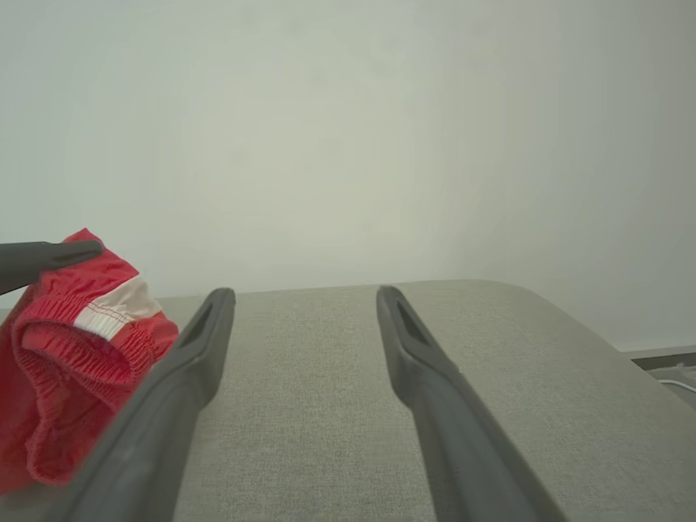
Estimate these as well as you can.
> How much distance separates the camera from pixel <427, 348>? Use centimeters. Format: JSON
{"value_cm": 8.7}
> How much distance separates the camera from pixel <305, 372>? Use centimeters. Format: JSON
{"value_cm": 32.8}
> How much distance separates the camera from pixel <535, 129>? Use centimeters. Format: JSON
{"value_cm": 57.8}
